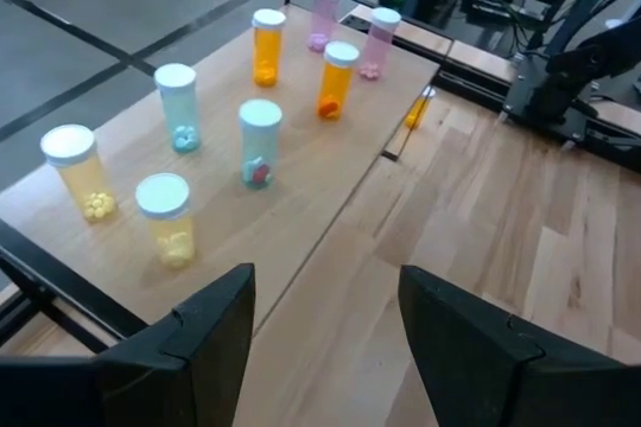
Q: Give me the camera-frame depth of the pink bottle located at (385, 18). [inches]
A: Approx. 13.6 inches
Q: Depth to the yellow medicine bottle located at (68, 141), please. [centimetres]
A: Approx. 20.8 centimetres
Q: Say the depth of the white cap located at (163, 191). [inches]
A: Approx. 7.7 inches
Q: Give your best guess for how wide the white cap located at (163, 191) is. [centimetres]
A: Approx. 2.6 centimetres
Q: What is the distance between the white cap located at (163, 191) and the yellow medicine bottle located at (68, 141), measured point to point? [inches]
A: Approx. 2.5 inches
